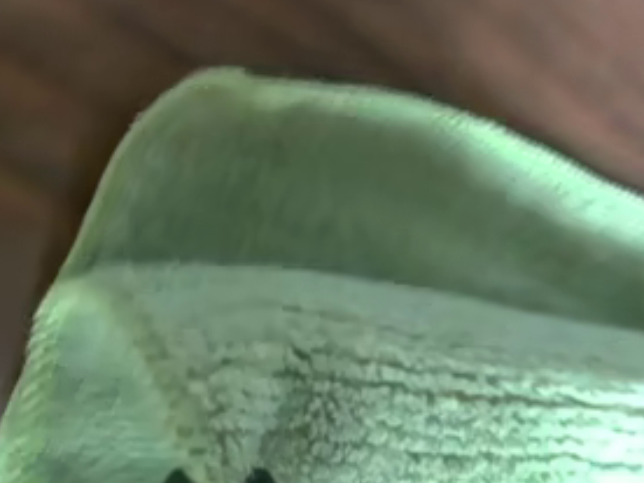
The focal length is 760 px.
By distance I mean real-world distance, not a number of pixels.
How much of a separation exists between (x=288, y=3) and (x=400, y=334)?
7.4 centimetres

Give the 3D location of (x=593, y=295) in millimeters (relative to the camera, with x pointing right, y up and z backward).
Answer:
(68, -14, -204)

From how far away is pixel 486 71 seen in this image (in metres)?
0.175

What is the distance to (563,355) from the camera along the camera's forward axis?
19.2cm

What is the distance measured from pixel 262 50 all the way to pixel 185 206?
0.110ft

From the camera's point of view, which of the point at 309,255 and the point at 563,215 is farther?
the point at 563,215

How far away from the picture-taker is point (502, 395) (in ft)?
0.591

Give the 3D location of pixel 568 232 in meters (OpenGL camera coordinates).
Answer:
(0.058, 0.002, -0.192)

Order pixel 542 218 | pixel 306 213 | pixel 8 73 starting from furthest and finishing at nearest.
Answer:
pixel 542 218
pixel 306 213
pixel 8 73

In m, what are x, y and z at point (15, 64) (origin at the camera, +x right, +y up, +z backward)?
(-0.052, 0.030, -0.123)

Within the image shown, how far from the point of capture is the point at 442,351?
0.566ft

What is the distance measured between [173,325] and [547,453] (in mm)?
101

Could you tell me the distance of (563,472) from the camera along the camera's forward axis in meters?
0.196

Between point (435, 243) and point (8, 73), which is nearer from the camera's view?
point (8, 73)

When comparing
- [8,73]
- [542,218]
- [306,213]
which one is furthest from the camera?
[542,218]

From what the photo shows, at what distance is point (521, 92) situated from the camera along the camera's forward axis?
0.182 meters

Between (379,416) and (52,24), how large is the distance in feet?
0.339

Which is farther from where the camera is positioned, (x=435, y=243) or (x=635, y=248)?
(x=635, y=248)

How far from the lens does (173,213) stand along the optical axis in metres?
0.142

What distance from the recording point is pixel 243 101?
0.144 m

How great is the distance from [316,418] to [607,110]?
106mm

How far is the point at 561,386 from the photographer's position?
0.617ft

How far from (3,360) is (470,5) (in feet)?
0.397
